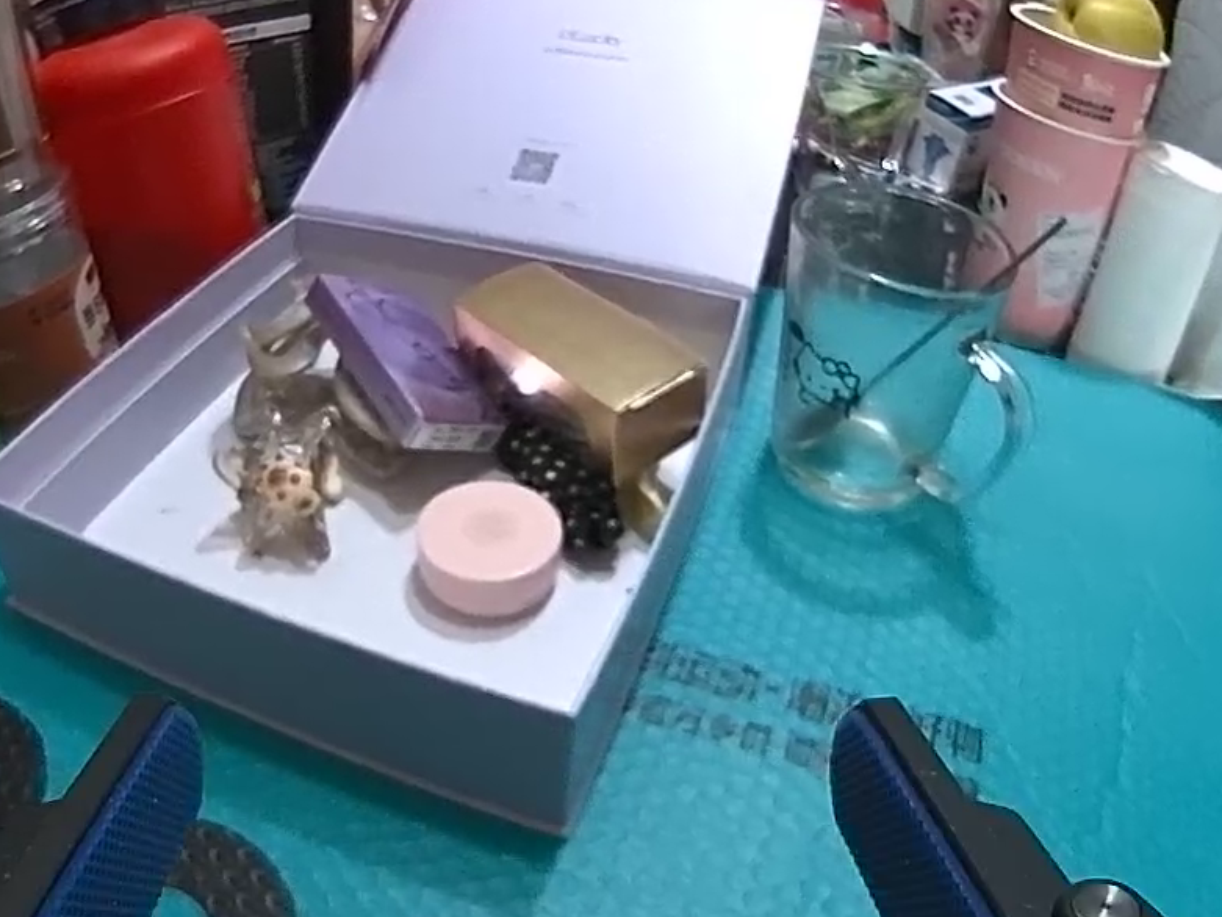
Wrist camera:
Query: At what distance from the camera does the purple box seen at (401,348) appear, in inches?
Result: 14.6 in
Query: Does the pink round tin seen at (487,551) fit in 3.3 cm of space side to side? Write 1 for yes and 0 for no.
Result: 0
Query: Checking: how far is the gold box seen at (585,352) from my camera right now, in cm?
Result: 34.6 cm
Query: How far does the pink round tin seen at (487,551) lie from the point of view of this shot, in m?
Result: 0.319 m
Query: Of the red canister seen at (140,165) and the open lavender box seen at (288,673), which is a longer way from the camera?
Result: the red canister
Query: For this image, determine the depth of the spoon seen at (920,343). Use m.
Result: 0.310 m
